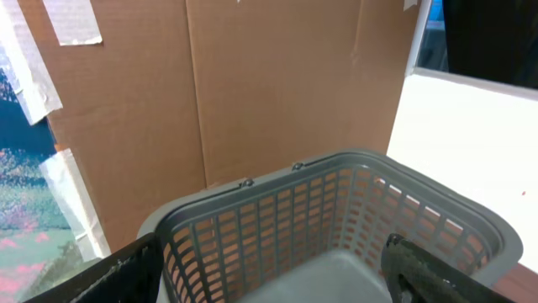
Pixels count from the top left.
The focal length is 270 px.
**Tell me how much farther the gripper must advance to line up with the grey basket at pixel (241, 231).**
Approximately 262 mm

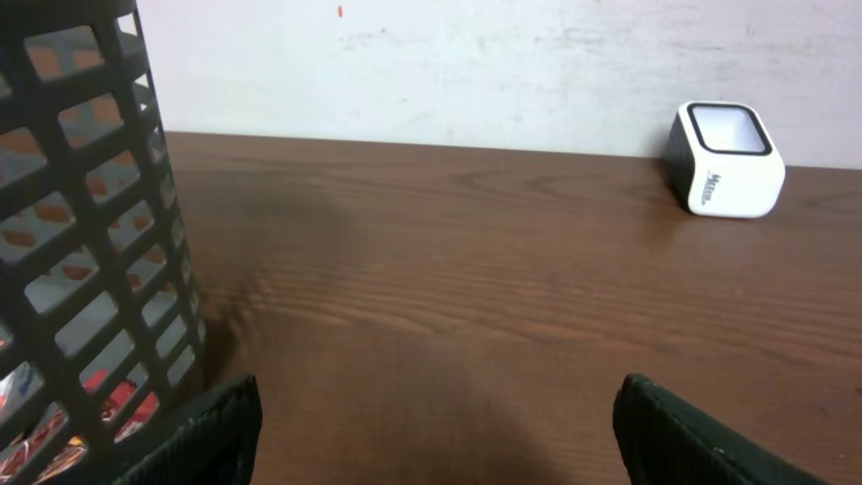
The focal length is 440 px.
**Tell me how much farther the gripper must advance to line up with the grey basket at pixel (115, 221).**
Approximately 106 mm

